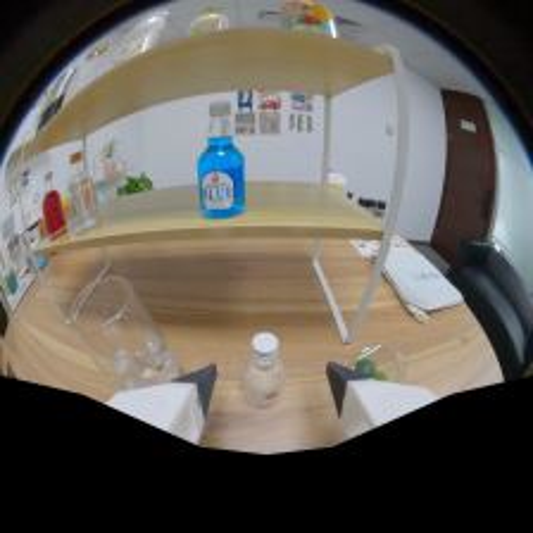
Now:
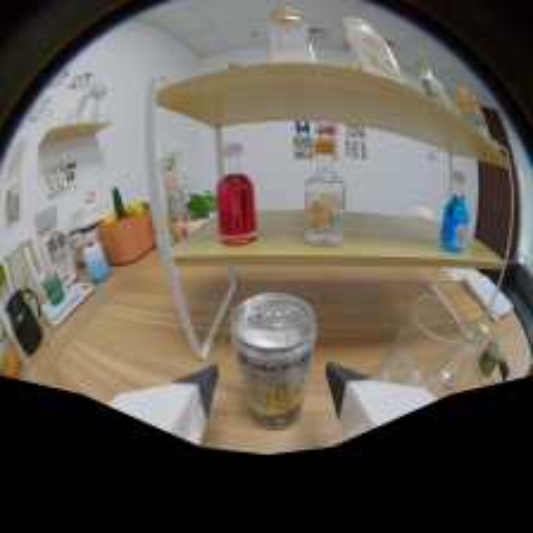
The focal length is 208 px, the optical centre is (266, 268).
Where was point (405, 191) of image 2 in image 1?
[355, 165]
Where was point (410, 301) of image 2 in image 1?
[264, 278]
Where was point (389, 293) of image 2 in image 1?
[241, 269]
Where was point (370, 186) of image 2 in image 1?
[314, 160]
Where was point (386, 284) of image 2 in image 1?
[247, 259]
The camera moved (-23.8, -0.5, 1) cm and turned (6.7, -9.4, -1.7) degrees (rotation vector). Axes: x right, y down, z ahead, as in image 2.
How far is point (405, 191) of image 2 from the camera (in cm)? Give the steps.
In image 1: (355, 165)
Lens distortion: too large to triangulate
Depth ≈ 167.3 cm
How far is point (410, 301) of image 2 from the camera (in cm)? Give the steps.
In image 1: (264, 278)
Lens distortion: too large to triangulate
Depth ≈ 34.6 cm
